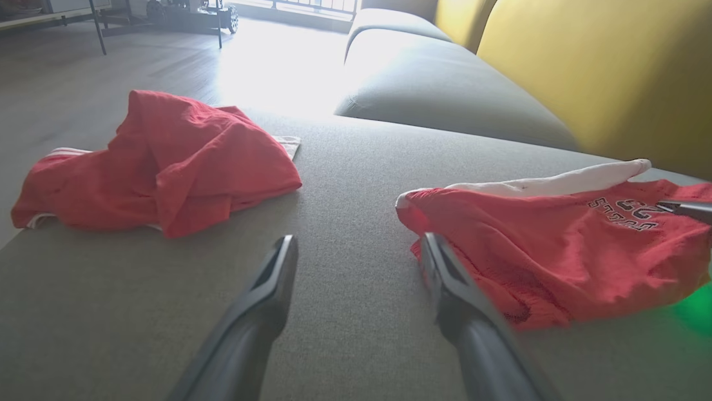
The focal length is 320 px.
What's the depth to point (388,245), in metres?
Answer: 0.262 metres
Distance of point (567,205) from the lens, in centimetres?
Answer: 29.2 centimetres
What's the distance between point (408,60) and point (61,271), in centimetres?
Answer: 94.8 centimetres
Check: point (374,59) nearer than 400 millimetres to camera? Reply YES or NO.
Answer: NO
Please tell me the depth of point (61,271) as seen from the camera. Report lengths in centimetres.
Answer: 21.5 centimetres
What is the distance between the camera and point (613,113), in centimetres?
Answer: 65.8 centimetres
